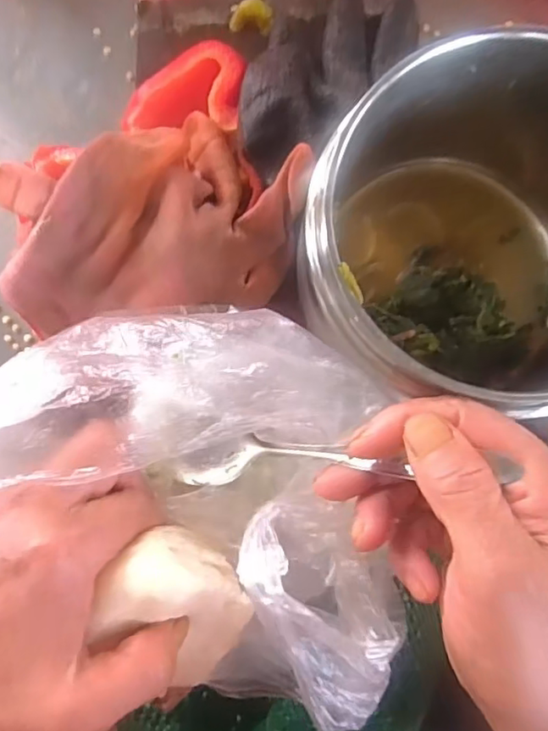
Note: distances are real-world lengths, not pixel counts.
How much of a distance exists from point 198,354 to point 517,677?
0.487 ft

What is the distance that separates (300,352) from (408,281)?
0.120 metres

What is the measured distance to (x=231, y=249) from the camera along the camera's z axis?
291mm

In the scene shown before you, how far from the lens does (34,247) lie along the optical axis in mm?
279

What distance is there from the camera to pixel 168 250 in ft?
0.907

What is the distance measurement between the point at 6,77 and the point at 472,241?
0.974 feet

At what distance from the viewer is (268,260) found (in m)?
0.304

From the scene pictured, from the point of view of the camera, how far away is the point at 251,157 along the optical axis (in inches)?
12.21

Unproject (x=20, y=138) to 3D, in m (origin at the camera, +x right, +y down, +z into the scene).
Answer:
(-0.158, -0.139, 0.358)

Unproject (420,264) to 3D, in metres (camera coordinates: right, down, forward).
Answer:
(0.078, -0.054, 0.324)

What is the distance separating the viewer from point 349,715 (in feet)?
0.621

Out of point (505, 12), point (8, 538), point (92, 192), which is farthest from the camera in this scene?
point (505, 12)

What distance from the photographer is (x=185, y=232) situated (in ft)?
0.914

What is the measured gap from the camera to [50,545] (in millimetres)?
200

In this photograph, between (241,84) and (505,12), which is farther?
(505,12)

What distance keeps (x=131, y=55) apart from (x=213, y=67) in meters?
0.079

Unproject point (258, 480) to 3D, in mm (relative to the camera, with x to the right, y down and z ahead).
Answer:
(-8, 57, 282)

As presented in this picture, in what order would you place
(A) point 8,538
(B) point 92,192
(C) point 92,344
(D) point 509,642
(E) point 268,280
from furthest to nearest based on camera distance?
(E) point 268,280
(B) point 92,192
(C) point 92,344
(A) point 8,538
(D) point 509,642

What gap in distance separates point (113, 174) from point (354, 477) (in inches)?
6.96

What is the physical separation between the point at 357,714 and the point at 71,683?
0.314 feet

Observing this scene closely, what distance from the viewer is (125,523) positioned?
0.228 metres

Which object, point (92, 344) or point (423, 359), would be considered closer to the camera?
point (92, 344)

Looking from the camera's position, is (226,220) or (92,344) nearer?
(92,344)
